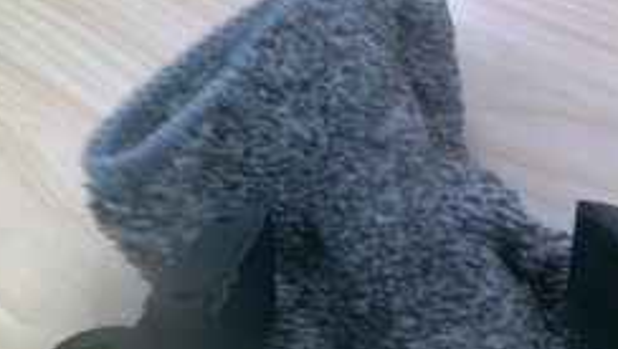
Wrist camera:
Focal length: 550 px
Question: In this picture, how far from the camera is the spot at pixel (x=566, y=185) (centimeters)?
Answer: I'd say 15.0 cm.

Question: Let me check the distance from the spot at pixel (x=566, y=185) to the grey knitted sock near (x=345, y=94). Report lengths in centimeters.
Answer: Around 8.0 cm.

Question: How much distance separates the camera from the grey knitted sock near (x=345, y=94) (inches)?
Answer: That's 4.3 in.

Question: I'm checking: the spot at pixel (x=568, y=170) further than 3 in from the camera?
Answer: Yes.

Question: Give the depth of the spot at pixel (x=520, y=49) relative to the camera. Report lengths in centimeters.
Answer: Approximately 18.1 cm.

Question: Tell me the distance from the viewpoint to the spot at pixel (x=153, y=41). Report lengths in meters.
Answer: About 0.211 m.

